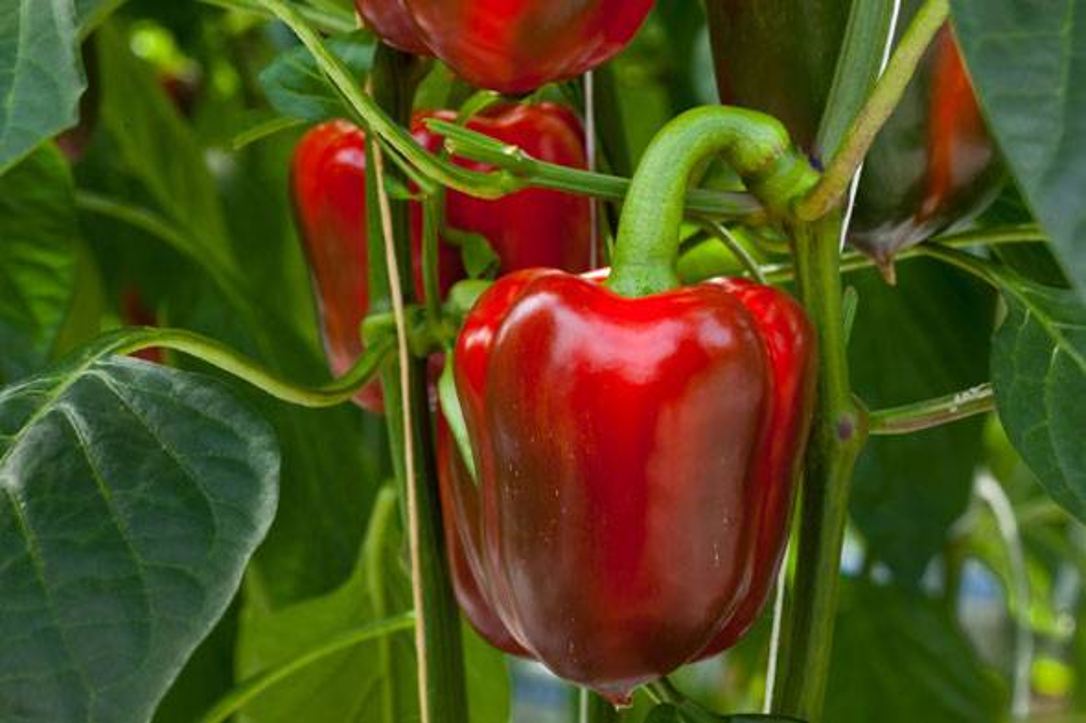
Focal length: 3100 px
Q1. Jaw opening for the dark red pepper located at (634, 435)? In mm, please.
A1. 78

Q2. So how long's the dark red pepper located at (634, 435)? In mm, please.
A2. 133

